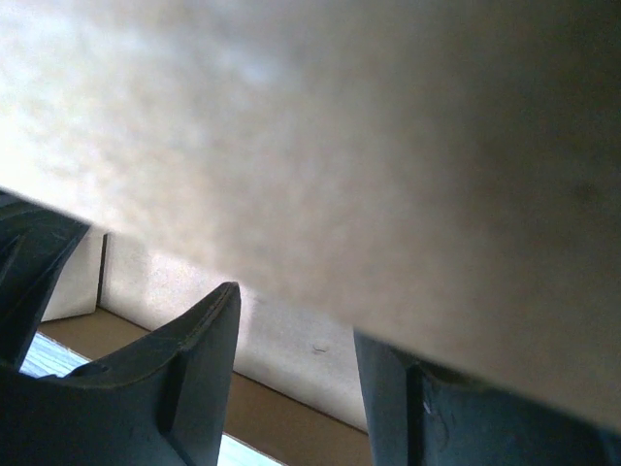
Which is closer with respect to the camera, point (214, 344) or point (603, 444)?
point (603, 444)

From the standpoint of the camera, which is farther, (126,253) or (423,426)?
(126,253)

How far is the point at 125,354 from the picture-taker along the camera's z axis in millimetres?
80

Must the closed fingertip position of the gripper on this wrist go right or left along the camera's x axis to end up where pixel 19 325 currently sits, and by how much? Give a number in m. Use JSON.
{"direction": "left", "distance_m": 0.091}

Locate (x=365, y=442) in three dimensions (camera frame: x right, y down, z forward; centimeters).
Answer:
(2.1, 8.0, 16.0)

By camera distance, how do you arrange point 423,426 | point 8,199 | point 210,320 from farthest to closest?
point 8,199, point 210,320, point 423,426

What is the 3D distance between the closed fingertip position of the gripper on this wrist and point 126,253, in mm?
79

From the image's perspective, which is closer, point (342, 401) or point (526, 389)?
point (526, 389)

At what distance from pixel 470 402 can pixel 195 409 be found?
60 mm

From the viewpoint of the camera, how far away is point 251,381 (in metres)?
0.173

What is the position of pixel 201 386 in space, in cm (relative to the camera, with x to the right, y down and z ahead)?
(-2.4, 3.4, 9.0)

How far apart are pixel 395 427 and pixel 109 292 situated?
5.91 inches

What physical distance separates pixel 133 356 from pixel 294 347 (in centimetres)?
9.1

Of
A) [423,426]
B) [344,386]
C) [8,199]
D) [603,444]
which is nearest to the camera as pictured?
[603,444]

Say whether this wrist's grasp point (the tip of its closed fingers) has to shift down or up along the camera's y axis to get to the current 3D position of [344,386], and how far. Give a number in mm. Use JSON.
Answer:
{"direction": "down", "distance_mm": 39}

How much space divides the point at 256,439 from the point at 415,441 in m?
0.103

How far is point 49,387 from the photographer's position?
0.041 metres

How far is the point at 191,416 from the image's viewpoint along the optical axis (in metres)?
0.082

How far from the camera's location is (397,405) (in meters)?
0.080

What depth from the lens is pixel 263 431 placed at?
15.7cm

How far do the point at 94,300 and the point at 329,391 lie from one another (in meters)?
0.112

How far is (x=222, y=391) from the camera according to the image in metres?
0.114

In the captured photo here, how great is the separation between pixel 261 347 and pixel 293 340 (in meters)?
0.015

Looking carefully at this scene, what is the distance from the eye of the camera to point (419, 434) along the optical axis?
67 mm

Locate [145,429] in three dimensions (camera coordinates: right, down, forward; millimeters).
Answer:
(-24, 29, 60)

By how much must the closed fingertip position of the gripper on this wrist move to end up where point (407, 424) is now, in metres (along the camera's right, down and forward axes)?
(0.023, 0.013, -0.077)

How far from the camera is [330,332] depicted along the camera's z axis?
15.5cm
